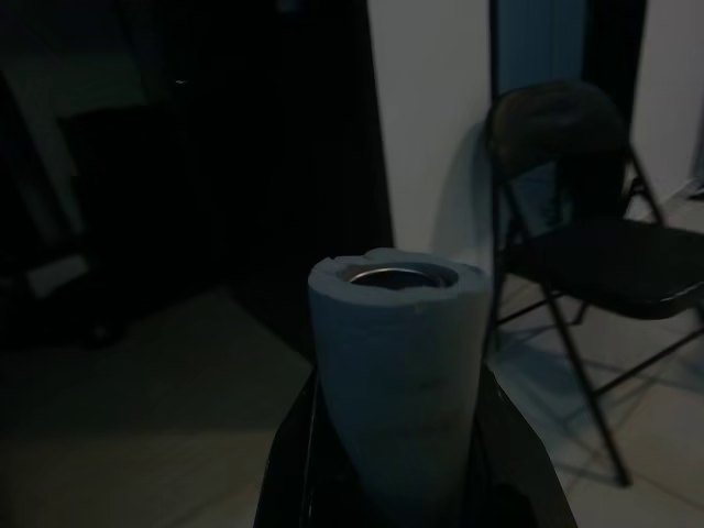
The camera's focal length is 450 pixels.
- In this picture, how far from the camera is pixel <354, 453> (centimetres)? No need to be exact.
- roughly 7 cm
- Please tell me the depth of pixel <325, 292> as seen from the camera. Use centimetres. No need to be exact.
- roughly 6 cm
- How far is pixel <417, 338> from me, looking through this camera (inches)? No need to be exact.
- roughly 2 in
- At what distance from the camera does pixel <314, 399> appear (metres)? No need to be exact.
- roughly 0.07 m
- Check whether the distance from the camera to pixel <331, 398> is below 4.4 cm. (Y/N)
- N
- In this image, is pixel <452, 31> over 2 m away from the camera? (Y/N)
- N
